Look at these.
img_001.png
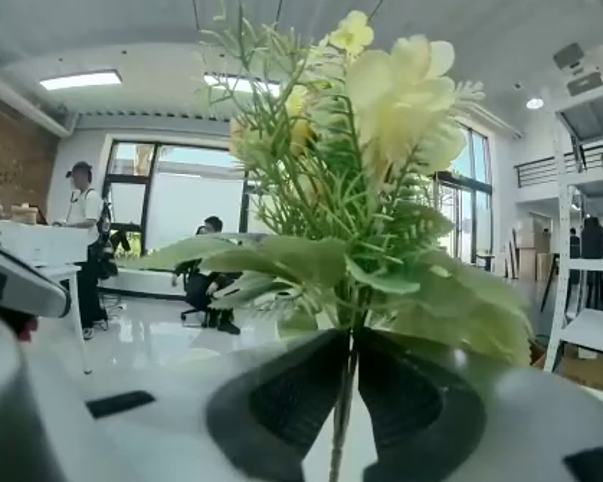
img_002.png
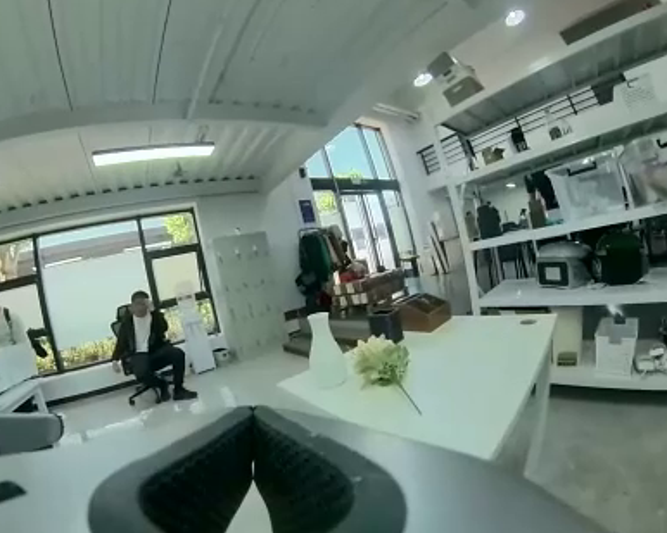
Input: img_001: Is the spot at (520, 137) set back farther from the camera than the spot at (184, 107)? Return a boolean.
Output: True
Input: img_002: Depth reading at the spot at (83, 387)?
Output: ~2.24 m
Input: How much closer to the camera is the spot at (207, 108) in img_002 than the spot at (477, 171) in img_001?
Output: 2.49 m
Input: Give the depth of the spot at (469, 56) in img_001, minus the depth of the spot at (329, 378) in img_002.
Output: 0.53 m
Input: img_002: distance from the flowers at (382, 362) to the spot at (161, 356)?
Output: ~2.57 m
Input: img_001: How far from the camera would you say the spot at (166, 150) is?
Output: ~3.50 m
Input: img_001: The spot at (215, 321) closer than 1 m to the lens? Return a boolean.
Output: False
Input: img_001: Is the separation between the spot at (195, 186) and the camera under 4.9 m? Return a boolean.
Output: True
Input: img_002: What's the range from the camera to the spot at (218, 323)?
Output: ~3.83 m
